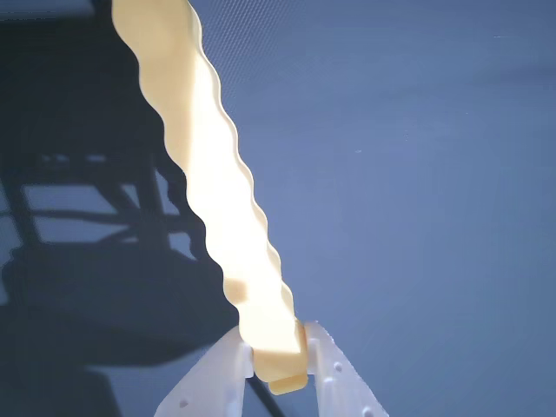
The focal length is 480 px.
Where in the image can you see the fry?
(213,174)

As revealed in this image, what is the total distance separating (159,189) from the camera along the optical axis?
0.145m

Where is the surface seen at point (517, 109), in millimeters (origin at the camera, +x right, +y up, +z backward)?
(66, 31, -139)

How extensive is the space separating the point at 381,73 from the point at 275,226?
0.058m

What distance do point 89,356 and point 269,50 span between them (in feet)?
0.442

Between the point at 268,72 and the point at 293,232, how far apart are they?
0.051 meters

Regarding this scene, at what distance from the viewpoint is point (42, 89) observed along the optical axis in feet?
0.439

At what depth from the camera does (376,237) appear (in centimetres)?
15.2

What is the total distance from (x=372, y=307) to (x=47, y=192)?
0.122 metres

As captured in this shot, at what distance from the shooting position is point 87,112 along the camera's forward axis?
137 mm

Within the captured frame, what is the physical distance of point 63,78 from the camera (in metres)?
0.133

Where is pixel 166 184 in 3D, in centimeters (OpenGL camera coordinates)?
(-4.6, 0.7, -14.4)

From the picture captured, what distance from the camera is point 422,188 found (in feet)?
0.482

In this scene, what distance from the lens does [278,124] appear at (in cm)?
14.3

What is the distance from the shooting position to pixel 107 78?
134 millimetres
